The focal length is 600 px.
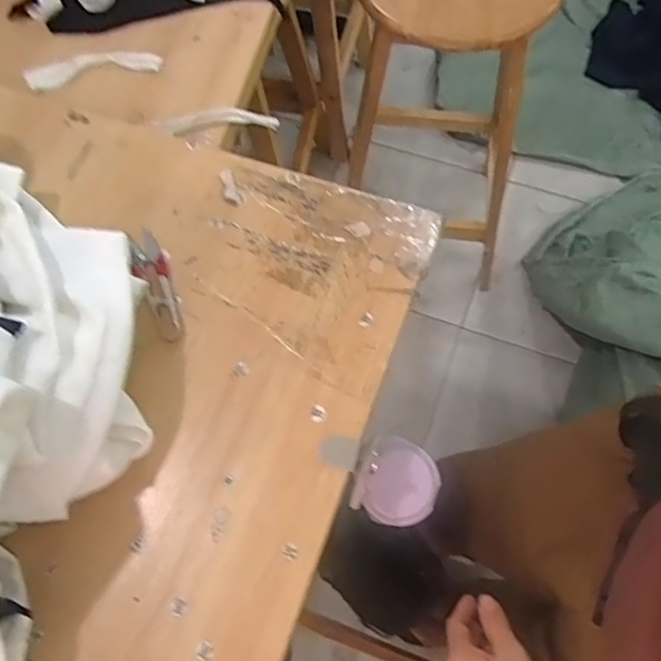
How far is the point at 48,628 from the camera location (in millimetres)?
385

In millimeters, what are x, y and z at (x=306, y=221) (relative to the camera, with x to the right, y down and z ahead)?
(-20, -89, 490)

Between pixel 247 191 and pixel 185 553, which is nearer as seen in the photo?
pixel 185 553

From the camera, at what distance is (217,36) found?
63.0 centimetres

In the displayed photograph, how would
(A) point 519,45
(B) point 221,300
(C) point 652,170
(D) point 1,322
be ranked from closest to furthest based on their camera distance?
(D) point 1,322, (B) point 221,300, (A) point 519,45, (C) point 652,170

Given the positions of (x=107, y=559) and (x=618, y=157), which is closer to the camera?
(x=107, y=559)

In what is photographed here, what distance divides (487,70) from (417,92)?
225 millimetres

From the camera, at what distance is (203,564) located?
1.294 feet

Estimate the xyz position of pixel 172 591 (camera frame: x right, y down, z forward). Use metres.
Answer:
(-0.104, 0.171, 0.392)

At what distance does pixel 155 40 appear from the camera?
61.7 cm

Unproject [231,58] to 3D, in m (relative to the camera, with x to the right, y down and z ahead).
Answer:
(-0.104, -0.284, 0.626)

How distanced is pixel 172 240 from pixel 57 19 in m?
0.341

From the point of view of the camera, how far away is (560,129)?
1.436 metres

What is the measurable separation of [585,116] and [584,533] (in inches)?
51.85

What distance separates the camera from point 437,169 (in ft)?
4.633

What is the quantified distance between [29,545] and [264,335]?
214 millimetres

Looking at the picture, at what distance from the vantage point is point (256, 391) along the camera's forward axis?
17.15 inches

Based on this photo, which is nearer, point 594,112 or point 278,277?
point 278,277

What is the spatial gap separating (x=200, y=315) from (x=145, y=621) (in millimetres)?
214

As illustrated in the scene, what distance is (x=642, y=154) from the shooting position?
1396 mm

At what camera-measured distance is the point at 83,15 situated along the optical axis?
642 millimetres

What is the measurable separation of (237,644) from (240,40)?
0.564m

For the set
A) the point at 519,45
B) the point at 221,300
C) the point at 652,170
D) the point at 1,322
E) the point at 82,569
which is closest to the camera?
the point at 1,322
